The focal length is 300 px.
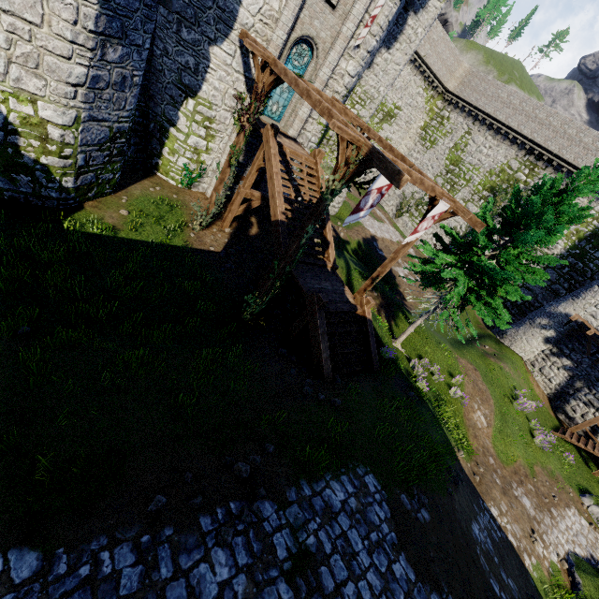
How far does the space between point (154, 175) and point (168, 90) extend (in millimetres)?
4109

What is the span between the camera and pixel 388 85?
21.3m

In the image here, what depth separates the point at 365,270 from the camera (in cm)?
2205

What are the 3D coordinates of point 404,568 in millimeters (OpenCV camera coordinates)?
(2021, 5166, 5750)

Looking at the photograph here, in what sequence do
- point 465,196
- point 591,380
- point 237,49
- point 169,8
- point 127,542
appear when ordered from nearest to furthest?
1. point 127,542
2. point 169,8
3. point 237,49
4. point 591,380
5. point 465,196

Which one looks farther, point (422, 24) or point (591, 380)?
point (591, 380)

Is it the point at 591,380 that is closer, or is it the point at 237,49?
the point at 237,49

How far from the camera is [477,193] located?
31.2m

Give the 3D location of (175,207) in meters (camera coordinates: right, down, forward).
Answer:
(-6.30, -4.68, 15.22)

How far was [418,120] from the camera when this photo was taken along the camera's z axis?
1395 inches

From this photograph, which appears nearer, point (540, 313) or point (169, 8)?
point (169, 8)

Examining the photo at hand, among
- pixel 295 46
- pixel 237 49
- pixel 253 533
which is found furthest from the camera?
pixel 295 46

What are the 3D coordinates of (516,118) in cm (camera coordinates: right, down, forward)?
(2065, -1726, 2855)

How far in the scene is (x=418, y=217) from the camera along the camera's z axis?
35.8m

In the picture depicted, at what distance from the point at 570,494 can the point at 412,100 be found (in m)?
36.8

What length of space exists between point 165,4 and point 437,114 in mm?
34292

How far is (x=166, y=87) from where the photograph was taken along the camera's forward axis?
14102 mm

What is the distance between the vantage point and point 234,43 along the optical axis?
508 inches

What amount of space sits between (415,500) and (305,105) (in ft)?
57.7

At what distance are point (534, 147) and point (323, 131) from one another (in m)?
22.5

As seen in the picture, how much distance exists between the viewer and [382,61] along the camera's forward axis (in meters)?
19.8

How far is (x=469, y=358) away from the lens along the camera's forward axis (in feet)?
65.4

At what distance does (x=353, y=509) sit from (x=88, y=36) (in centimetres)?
1360
